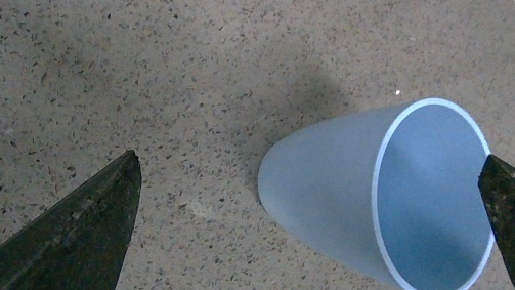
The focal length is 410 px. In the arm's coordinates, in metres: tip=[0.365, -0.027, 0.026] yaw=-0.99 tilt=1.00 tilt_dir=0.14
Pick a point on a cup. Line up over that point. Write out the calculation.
Cup: at (374, 188)
Going straight down, the gripper lands at: (144, 201)
Gap right in the picture ≈ 0.044 m
Gap up in the picture ≈ 0.000 m
Picture right, in the arm's axes = (cos(yaw), sin(yaw)) = (cos(-0.99), sin(-0.99)) = (0.549, -0.836)
Picture up, in the arm's axes = (-sin(yaw), cos(yaw)) = (0.836, 0.549)
Move = gap right · picture right + gap up · picture up = 0.044 · (0.549, -0.836) + 0.000 · (0.836, 0.549) = (0.024, -0.037) m
Goal = tip + move = (0.365, -0.027) + (0.024, -0.037) = (0.389, -0.064) m
Length of the move = √(0.024² + (-0.037)²) = 0.044 m
Lined up before the move (within 0.02 m)? 0.044 ≥ 0.02, so no
